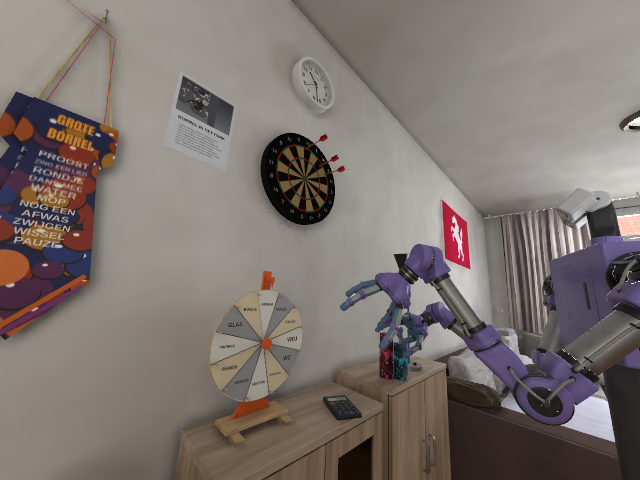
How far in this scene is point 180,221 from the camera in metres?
0.78

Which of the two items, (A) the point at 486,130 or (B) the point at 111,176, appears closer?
(B) the point at 111,176

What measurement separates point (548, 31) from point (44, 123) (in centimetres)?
231.9

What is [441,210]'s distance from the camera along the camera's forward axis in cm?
268.7

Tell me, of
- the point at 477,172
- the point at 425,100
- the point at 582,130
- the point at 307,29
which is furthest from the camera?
the point at 477,172

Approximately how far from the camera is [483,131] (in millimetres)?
2156

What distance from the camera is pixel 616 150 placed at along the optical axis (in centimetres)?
229.1

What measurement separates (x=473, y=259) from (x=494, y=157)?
1577 mm

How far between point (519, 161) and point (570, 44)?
1397mm

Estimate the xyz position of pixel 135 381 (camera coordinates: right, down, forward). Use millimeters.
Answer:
(-516, 396, 652)

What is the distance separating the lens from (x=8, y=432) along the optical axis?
0.50m

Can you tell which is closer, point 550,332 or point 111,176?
point 111,176

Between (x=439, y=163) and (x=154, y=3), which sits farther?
(x=439, y=163)

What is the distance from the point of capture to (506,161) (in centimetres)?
258.5

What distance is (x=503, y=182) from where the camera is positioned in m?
3.04

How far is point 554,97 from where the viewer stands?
69.21 inches

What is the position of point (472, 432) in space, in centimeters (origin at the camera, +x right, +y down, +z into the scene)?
(90.0, 113.6, 137.6)

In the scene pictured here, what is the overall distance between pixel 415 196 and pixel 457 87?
0.87 m

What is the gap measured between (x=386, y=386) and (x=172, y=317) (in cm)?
88.5

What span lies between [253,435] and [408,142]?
2.38 meters

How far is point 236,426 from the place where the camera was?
689 mm

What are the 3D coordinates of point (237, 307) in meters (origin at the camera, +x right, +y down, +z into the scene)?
(-0.261, 0.213, 0.737)

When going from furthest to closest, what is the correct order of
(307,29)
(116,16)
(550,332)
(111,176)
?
(307,29)
(550,332)
(116,16)
(111,176)
